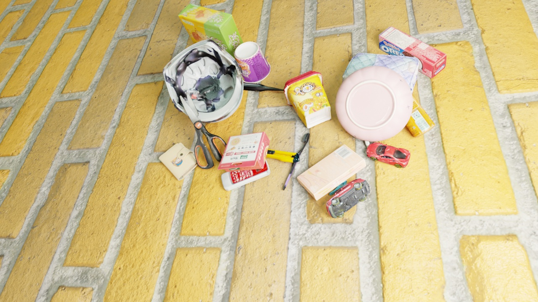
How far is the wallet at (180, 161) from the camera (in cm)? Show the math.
Edge pixels: (169, 148), (190, 171)
Real size ≈ 9.3 cm
Apparent size = √((190 - 169)² + (171 - 148)²) = 31 px
Focal length ≈ 390 px
Distance from the camera = focal length · real size / apparent size = 390 · 9.3 / 31 = 117.0 cm
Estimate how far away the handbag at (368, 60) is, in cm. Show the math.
Edge pixels: (348, 64), (417, 75)
Real size ≈ 19.6 cm
Apparent size = √((417 - 348)² + (75 - 64)²) = 70 px
Distance from the camera = focal length · real size / apparent size = 390 · 19.6 / 70 = 109.2 cm
